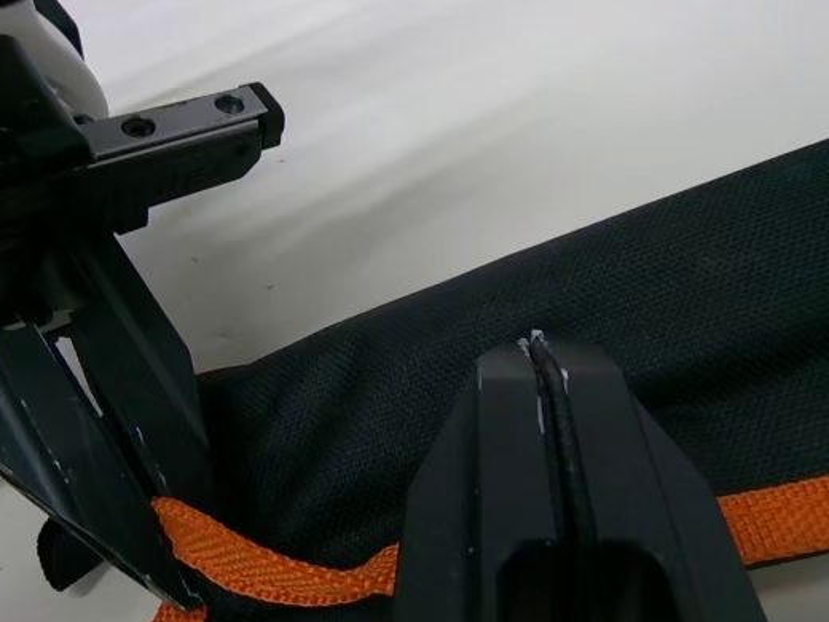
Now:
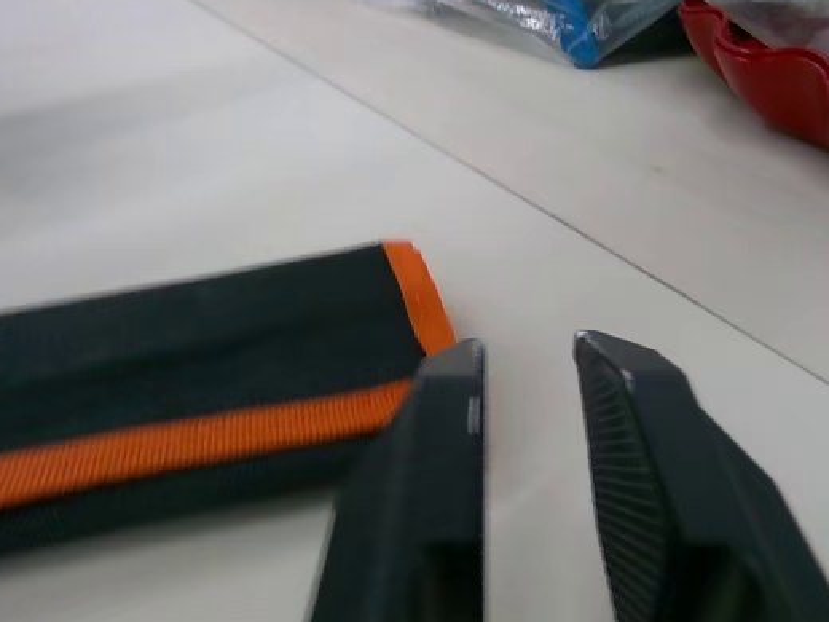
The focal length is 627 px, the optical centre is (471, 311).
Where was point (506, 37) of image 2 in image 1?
out of view
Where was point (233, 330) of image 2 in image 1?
[827, 305]
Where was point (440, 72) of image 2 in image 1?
out of view
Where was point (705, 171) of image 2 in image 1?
out of view
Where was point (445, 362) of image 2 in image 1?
on the gripper
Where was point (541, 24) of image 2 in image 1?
out of view
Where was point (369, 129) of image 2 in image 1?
out of view
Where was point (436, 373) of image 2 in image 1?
on the gripper
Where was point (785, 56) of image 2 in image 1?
out of view
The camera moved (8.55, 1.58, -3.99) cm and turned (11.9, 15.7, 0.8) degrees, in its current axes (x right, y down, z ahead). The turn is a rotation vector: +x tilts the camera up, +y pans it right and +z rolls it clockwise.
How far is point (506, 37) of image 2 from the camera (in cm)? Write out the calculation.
Match in image 1: out of view, so can't triangulate
Estimated depth ≈ 36.6 cm
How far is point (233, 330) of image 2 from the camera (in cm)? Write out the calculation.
Match in image 1: (827, 305)
Lens distortion: small
With the camera's turn undone = (827, 305) rotated by (-11.9, -15.7, -0.8) degrees = (631, 428)
Shift in x = 631 − 233 = 398 px
Pixels from centre = 631 − 471 = 160 px
Depth = (focal length × move right − pixels from centre × move ahead) ÷ shift = (627 × 8.55 − 160 × (-3.99)) ÷ 398 = (5360.85 − (-638.4)) ÷ 398 = 5999.25 ÷ 398 = 15.1 cm
